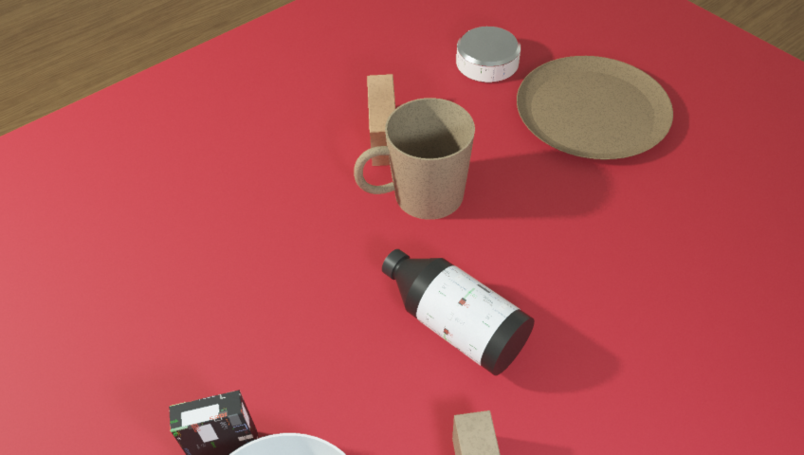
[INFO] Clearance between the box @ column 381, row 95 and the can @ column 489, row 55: 11.1 cm
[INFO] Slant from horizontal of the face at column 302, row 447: 77 degrees
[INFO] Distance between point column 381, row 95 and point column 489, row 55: 17.4 cm
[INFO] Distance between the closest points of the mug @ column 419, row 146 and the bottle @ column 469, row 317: 7.3 cm
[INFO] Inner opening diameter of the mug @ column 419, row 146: 9.2 cm
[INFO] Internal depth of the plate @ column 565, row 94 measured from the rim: 1.1 cm
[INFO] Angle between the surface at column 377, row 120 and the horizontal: 0 degrees
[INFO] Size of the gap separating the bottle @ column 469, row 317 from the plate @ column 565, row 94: 23.2 cm
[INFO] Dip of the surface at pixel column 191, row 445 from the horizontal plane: 90 degrees
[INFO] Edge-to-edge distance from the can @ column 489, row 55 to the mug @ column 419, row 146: 16.4 cm
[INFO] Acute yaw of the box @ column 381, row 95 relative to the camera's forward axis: 2 degrees
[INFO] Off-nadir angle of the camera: 39 degrees
